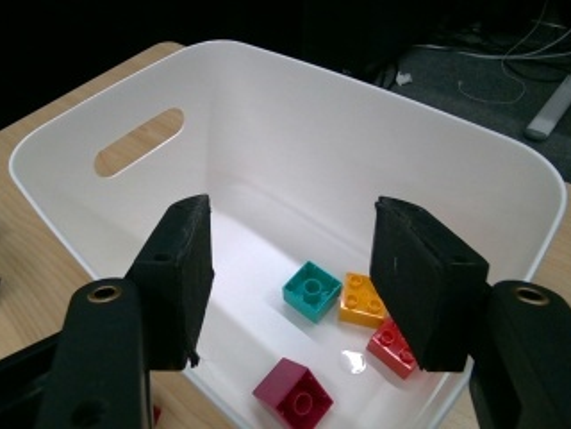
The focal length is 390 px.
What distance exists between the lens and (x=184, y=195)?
351mm

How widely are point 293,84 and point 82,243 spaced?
181mm

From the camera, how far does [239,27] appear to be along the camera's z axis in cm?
115.3

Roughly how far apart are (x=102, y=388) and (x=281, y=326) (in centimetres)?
25.2

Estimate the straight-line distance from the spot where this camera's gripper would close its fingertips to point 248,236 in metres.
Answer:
0.236

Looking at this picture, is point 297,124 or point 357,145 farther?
point 297,124

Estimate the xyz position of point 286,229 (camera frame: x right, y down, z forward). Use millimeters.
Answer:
(0, 13, 346)

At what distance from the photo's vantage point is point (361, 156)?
0.888 ft

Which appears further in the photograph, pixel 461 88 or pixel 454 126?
pixel 461 88

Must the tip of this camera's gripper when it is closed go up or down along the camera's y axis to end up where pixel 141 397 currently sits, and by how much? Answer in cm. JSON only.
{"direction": "down", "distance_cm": 1.6}

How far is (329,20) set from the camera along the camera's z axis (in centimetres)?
150.7

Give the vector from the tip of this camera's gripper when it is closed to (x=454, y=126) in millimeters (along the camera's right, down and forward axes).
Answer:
(88, -54, 99)

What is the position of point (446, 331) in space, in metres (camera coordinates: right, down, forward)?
(0.031, 0.023, 0.077)

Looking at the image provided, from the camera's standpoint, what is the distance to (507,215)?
0.214m

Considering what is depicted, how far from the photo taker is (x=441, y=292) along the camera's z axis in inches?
2.92

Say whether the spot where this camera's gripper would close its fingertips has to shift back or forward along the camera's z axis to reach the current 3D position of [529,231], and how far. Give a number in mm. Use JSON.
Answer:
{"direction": "forward", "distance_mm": 86}

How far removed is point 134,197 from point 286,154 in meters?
0.129

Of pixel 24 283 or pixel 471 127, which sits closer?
pixel 471 127

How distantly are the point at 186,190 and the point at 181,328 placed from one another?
290mm

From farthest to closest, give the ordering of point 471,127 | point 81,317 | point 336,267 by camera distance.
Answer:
point 336,267 → point 471,127 → point 81,317

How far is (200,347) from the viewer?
0.283 meters

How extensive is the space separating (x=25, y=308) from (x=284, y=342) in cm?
22.4

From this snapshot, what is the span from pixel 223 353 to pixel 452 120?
0.213 meters

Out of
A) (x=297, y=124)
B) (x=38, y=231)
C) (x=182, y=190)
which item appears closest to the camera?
(x=297, y=124)

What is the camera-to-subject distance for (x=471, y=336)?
0.076m

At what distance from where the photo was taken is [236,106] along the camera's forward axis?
1.050ft

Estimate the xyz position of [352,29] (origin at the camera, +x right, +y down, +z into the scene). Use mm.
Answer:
(251, -700, 1483)
